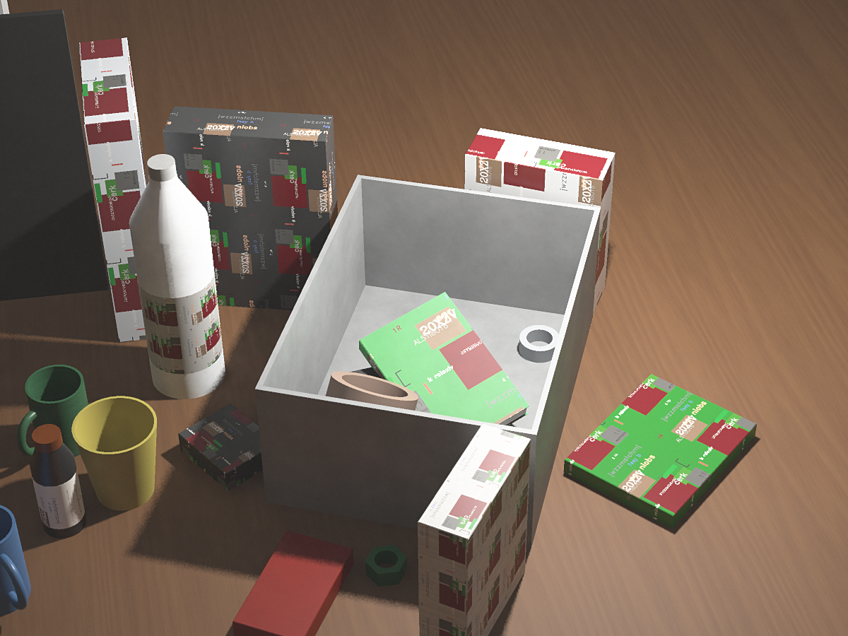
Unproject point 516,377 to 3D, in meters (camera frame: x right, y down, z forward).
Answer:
(0.112, 0.071, 2.039)

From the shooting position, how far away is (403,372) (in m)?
1.95

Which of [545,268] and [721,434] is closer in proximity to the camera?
[721,434]

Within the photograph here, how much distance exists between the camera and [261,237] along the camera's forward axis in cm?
207.3

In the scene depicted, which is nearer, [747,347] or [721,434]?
[721,434]

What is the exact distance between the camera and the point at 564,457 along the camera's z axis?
6.356 feet

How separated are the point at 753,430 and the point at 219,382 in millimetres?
631

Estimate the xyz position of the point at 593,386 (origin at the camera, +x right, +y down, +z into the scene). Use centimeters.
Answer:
(20.2, 8.2, 202.9)

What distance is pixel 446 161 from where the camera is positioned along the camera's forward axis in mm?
2395

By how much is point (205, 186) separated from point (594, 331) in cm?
51.0

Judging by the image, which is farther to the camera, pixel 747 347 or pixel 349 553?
pixel 747 347

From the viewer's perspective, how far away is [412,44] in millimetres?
2641

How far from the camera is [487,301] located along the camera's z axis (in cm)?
214.5

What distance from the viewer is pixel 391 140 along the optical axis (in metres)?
2.44

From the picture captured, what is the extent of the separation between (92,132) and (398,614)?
0.64 metres

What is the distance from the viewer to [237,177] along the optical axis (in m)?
2.02

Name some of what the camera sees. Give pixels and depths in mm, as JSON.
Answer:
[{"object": "book", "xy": [444, 364], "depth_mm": 1951}]

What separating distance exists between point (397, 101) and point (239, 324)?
1.790 feet
